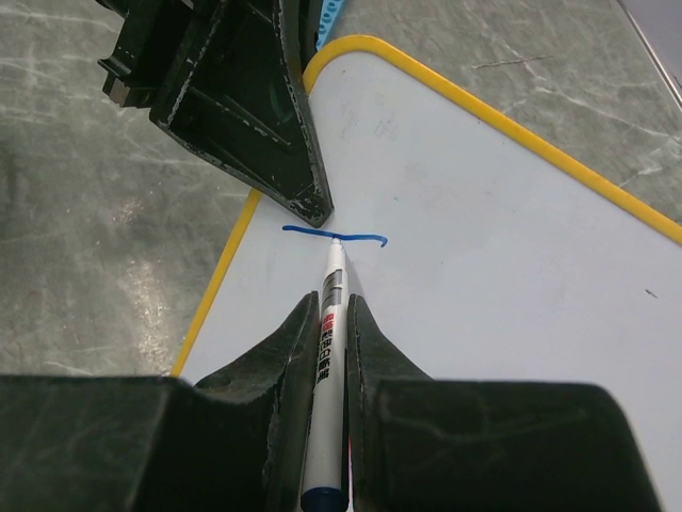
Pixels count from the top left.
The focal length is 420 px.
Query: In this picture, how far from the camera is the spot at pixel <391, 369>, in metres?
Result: 0.09
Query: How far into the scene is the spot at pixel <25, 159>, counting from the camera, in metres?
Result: 0.36
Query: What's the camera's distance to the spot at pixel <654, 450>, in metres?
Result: 0.20
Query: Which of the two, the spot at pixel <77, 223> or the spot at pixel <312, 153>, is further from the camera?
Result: spot at pixel <77, 223>
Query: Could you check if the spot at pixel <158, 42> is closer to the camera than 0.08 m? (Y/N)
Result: N
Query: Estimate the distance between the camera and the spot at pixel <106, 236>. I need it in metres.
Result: 0.35
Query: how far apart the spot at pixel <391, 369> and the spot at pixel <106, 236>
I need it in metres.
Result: 0.34
